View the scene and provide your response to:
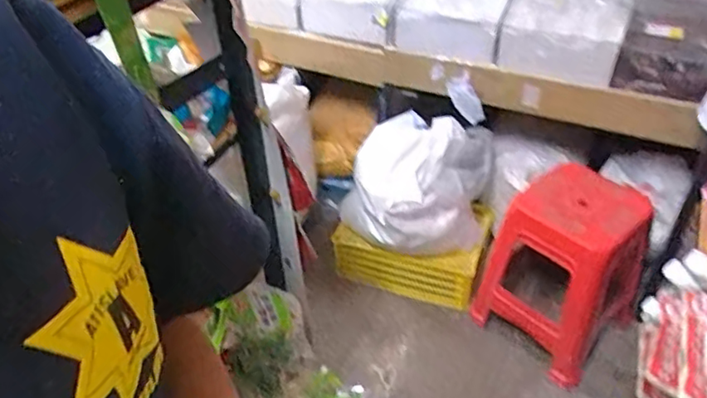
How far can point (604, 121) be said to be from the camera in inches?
55.83

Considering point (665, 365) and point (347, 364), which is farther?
point (347, 364)

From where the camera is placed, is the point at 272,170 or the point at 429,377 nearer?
the point at 272,170

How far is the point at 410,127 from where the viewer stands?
5.538 ft

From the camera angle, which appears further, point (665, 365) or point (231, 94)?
point (231, 94)

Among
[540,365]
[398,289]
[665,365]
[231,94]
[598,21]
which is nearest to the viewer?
[665,365]

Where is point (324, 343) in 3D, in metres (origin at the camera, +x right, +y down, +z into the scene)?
(-0.081, 0.396, 1.597)

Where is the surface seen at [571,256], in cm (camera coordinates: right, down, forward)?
(50.0, 13.2, 134.0)

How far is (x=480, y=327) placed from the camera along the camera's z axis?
5.201 ft

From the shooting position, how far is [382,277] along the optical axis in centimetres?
170.2

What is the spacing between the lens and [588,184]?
141.8cm

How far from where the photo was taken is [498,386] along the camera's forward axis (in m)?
1.498

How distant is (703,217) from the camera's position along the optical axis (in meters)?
1.283

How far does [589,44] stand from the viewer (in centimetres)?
135.7

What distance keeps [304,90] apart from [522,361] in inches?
36.73

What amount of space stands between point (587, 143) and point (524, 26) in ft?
1.158

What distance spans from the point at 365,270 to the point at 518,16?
0.812m

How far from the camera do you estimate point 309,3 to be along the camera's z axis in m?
1.723

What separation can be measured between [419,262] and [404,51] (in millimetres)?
578

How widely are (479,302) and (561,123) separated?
0.516 meters

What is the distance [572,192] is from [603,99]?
0.233 metres

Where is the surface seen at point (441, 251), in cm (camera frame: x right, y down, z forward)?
(23.7, 14.3, 158.2)

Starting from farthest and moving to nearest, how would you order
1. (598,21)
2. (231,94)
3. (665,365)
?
1. (598,21)
2. (231,94)
3. (665,365)
